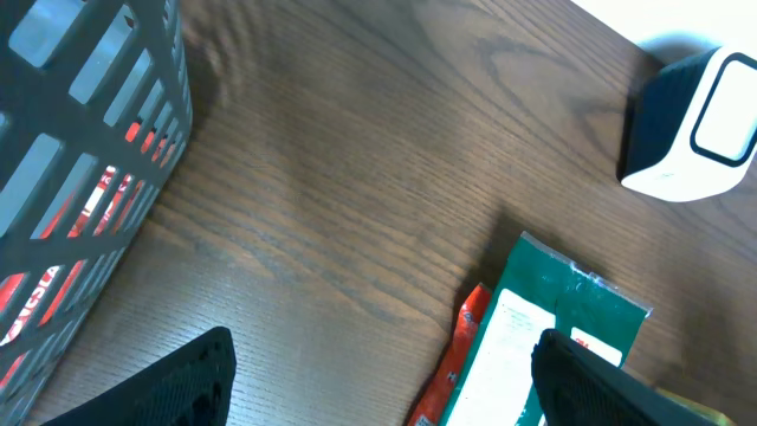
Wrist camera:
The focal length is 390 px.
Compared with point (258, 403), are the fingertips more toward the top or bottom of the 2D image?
top

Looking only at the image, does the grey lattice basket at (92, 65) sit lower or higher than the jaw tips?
higher

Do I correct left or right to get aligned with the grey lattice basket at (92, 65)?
left

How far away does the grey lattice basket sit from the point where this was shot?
8.7 centimetres

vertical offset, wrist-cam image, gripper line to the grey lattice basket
up 6.4 centimetres

